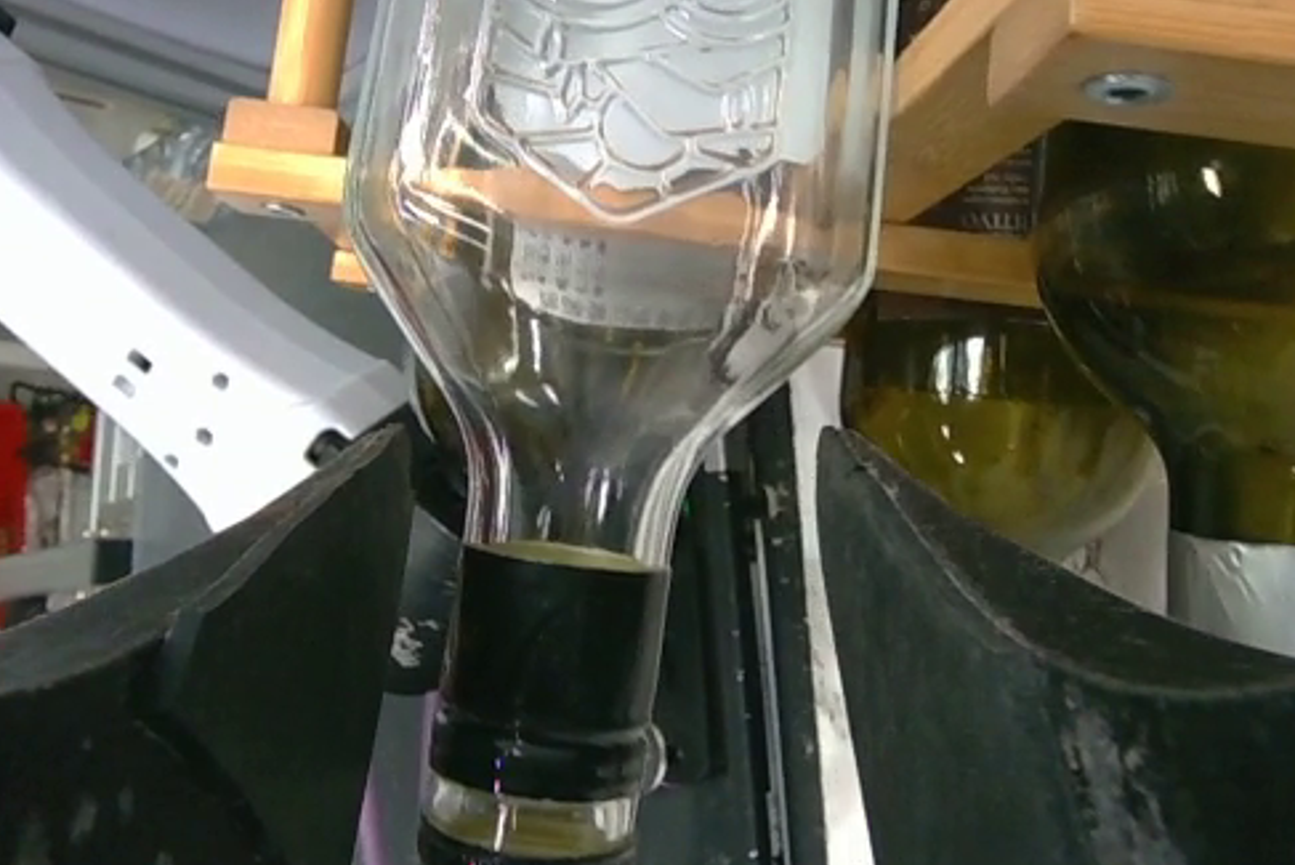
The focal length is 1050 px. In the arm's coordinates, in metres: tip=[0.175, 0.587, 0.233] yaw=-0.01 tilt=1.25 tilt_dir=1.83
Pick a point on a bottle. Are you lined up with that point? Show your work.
Bottle: at (1285, 307)
Spot straight below the gripper: (1099, 535)
Gap right in the picture ≈ 0.081 m
Gap up in the picture ≈ 0.014 m
Picture right, in the arm's axes = (cos(yaw), sin(yaw)) = (cos(-0.01), sin(-0.01)) = (1.000, -0.010)
Picture up, in the arm's axes = (-sin(yaw), cos(yaw)) = (0.010, 1.000)
Move = gap right × picture right + gap up × picture up = 0.081 × (1.000, -0.010) + 0.014 × (0.010, 1.000) = (0.081, 0.013) m
Target = tip + move = (0.175, 0.587) + (0.081, 0.013) = (0.256, 0.600) m
Distance to move = √(0.081² + 0.013²) = 0.082 m
Lined up (within 0.02 m)? 0.082 ≥ 0.02, so no
